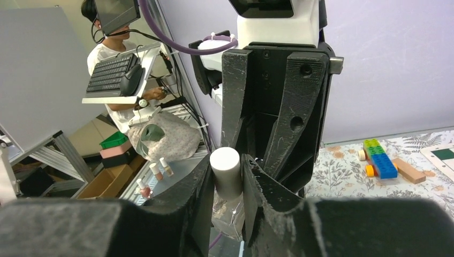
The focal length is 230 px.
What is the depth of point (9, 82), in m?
1.720
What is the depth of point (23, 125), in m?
1.765
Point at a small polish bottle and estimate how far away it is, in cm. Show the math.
Position in the image: (167, 168)
Endpoints: (160, 158), (172, 175)
Apparent size = √((172 − 160)² + (175 − 158)²) = 21 px
True size ≈ 7.3 cm
Distance from the camera = focal length × true size ÷ apparent size = 230 × 7.3 ÷ 21 = 80.0 cm
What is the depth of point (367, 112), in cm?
71.2
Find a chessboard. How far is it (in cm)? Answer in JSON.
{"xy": [439, 153], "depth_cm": 54.4}
